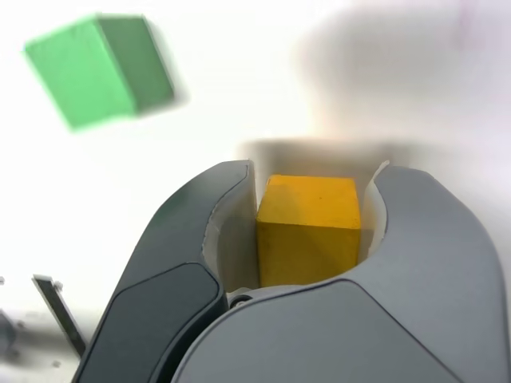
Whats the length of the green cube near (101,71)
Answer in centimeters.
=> 5.4
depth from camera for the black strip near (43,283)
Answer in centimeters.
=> 28.2
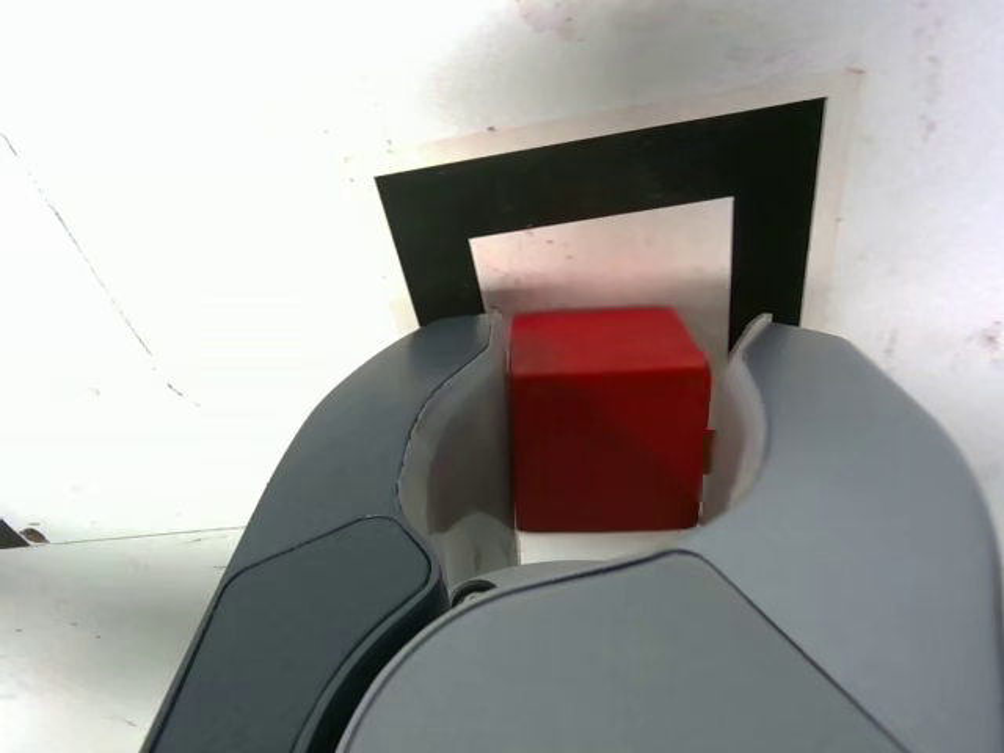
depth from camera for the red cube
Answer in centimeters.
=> 12.0
